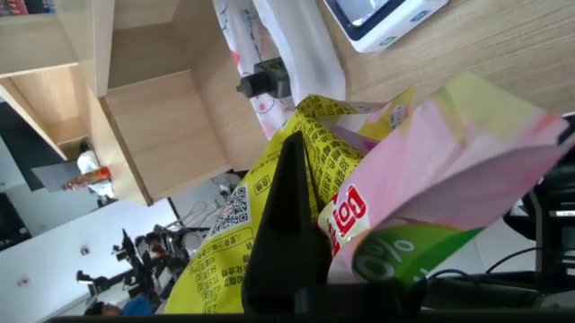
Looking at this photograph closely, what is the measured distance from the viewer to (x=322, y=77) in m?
0.421

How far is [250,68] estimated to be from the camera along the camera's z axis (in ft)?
1.614

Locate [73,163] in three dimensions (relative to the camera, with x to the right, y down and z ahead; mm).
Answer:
(-1447, 19, 1980)

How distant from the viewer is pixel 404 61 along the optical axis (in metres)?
0.358

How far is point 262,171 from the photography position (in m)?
0.131

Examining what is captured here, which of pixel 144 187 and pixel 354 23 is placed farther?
pixel 144 187

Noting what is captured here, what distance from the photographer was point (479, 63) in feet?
0.981

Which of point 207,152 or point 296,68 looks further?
point 207,152

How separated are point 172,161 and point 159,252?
4.230ft

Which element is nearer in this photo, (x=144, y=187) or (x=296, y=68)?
(x=296, y=68)

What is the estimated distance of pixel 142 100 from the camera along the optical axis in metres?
0.778

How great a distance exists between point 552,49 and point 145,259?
2044mm

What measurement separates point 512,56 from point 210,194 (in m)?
2.867

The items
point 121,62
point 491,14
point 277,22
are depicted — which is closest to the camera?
point 491,14

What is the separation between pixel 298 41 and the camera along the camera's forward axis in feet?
1.318

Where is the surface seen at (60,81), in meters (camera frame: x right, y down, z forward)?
(-0.828, -0.294, 1.068)

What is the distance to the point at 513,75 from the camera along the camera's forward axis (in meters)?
0.282

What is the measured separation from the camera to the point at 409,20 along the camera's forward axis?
299mm

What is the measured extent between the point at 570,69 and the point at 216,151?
0.779 metres

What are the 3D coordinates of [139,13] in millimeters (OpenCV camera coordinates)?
(-359, -365, 715)

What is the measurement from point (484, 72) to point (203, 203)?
2.835 metres

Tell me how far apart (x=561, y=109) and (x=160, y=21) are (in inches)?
33.65

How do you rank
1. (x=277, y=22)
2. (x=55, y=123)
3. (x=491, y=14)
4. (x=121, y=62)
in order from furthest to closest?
1. (x=55, y=123)
2. (x=121, y=62)
3. (x=277, y=22)
4. (x=491, y=14)
